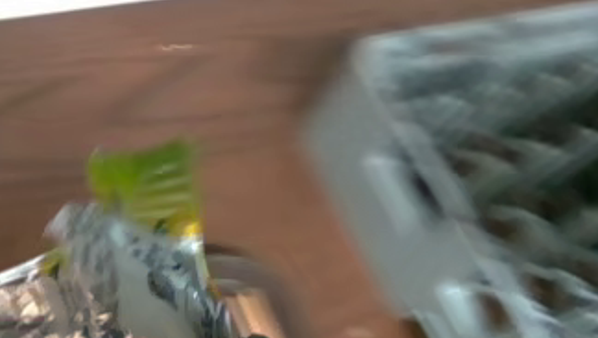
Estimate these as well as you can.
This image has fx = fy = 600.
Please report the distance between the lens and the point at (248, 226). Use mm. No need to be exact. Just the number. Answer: 424
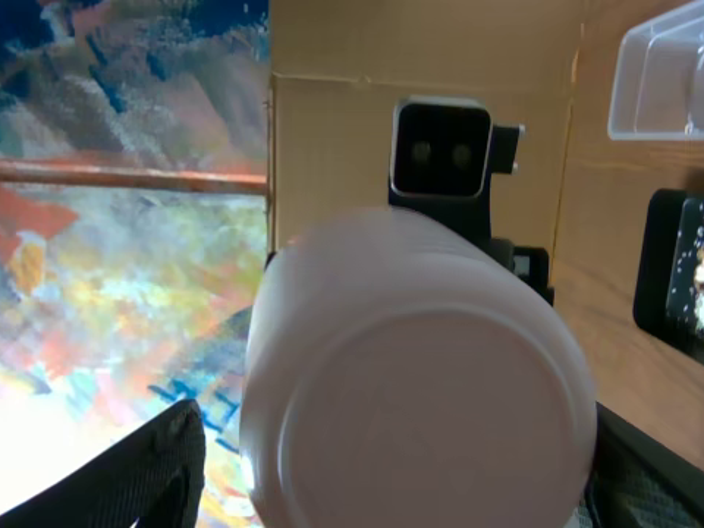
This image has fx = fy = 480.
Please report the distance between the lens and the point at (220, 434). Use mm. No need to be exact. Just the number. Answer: 1112
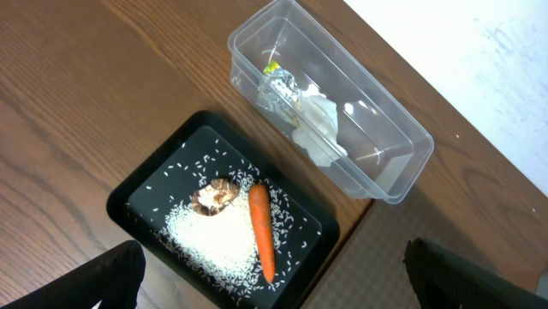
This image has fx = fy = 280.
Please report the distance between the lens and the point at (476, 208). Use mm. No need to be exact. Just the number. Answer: 532
